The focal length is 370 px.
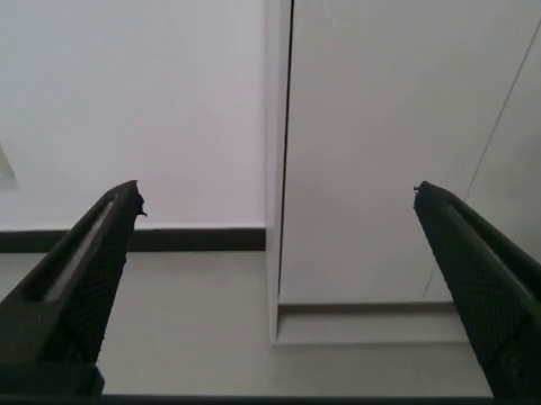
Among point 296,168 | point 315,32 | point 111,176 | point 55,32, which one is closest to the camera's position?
point 315,32

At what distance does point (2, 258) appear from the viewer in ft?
2.443

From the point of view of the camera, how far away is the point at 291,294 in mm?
538

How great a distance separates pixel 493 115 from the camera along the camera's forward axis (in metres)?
0.389

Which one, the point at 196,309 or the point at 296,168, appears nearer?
the point at 296,168

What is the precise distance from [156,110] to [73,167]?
0.650 ft

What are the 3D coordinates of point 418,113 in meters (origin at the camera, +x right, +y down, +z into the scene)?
(0.149, -0.091, 0.380)

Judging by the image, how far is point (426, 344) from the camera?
0.656 m

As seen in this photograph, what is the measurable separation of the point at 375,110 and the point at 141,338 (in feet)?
1.766

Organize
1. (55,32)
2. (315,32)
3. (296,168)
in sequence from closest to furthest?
(315,32) < (296,168) < (55,32)

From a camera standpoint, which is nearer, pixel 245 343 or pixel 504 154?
pixel 504 154

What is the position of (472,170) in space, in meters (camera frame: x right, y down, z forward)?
(0.230, -0.037, 0.430)

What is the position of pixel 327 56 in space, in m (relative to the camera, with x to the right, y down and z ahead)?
(0.051, -0.133, 0.338)

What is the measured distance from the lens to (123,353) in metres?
0.612

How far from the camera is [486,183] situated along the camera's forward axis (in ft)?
1.436

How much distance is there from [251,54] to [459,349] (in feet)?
2.003

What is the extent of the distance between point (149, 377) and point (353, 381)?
1.094 feet

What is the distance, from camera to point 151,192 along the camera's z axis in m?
0.693

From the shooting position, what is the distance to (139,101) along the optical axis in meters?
0.597

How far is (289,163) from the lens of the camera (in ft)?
1.317

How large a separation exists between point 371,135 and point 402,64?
2.92 inches

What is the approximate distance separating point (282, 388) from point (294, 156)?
1.277ft

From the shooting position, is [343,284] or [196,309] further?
[196,309]
